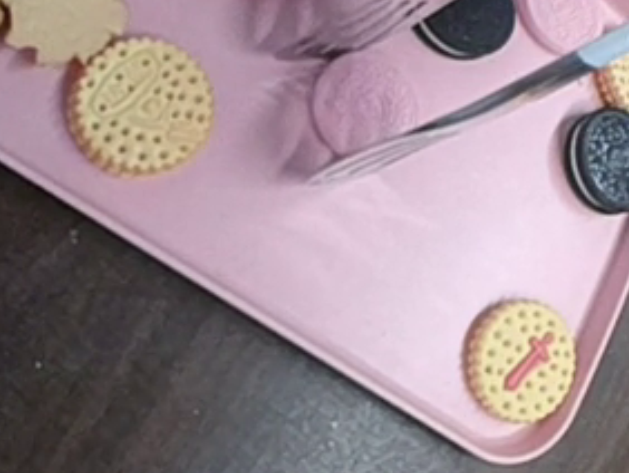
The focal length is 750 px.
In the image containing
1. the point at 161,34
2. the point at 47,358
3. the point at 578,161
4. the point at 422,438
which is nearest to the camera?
the point at 47,358

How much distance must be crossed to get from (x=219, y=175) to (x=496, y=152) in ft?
0.376

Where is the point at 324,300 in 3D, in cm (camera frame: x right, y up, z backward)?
(0.4, -2.3, -26.9)

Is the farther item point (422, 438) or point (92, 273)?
point (422, 438)

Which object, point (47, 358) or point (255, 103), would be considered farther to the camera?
point (255, 103)

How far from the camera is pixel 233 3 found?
26.9 centimetres

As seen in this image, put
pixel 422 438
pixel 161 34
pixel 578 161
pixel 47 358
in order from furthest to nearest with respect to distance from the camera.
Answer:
pixel 578 161 → pixel 422 438 → pixel 161 34 → pixel 47 358

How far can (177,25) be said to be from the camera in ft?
0.856

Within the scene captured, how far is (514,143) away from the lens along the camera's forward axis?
0.303 metres

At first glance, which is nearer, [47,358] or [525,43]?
[47,358]

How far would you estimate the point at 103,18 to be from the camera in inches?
9.49

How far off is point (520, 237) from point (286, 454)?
12.7 cm

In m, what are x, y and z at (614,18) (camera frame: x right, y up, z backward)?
(0.144, 0.103, -0.330)

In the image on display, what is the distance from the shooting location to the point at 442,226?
0.288 m

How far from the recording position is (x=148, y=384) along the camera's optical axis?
0.248 meters

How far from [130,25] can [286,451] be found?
162mm

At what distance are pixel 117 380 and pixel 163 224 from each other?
0.056 m

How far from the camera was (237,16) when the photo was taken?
269 mm

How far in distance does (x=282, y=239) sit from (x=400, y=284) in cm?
4.9

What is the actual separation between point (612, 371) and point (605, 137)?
0.101m

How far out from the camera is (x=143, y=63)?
24.6cm

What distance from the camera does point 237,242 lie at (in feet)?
0.853

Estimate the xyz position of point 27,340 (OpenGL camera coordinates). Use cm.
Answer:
(-9.5, -3.4, -23.6)
